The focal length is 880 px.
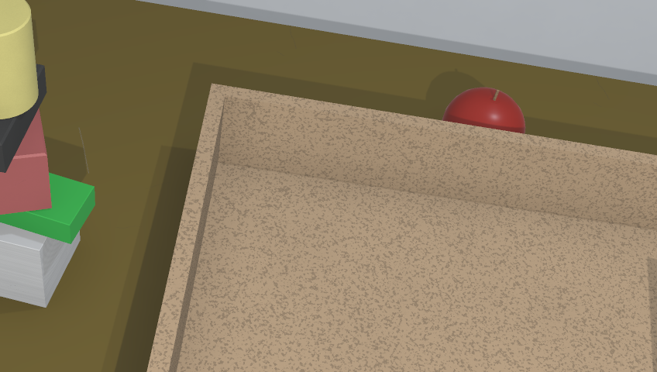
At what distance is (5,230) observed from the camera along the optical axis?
1.890 feet

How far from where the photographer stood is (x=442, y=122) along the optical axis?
70.6 cm

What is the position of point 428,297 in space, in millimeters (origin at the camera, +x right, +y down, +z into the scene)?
(77, 85, 674)

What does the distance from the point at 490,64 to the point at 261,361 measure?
43.1cm

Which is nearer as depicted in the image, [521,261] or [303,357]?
[303,357]

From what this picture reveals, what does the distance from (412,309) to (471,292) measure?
5.3 centimetres

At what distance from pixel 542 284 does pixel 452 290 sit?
0.077 m

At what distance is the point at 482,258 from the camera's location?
711 millimetres

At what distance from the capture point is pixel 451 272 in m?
0.695

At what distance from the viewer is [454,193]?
74.9cm

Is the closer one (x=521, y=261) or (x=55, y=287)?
(x=55, y=287)

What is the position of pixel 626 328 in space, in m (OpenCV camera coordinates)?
(0.231, 0.110, 0.686)

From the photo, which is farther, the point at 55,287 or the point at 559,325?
the point at 559,325

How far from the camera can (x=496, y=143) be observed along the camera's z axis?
27.79 inches

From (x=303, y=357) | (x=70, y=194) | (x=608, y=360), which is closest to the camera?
(x=70, y=194)

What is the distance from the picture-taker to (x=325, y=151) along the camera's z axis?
0.722 meters

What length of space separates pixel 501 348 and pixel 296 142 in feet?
0.746

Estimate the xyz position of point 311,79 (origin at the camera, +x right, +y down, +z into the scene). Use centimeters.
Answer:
(-1.6, -10.0, 83.3)

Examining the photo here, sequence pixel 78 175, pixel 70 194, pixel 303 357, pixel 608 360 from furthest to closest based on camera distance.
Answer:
pixel 78 175, pixel 608 360, pixel 303 357, pixel 70 194

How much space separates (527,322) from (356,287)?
0.134 metres

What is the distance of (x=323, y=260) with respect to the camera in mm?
682

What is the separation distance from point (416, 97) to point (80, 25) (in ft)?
1.064

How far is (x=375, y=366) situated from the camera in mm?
624
